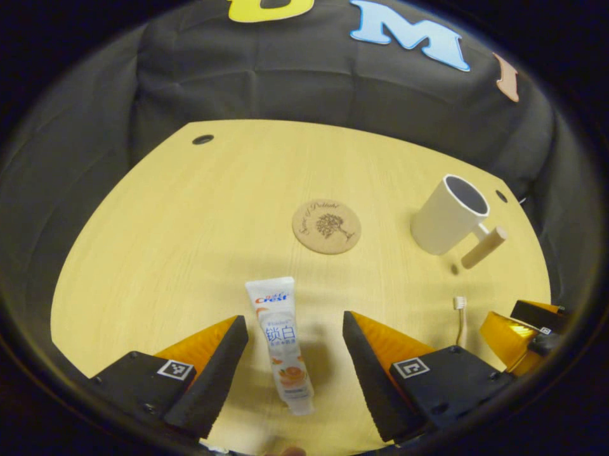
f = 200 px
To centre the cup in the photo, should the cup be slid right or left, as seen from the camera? Left
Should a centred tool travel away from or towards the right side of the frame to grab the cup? Towards
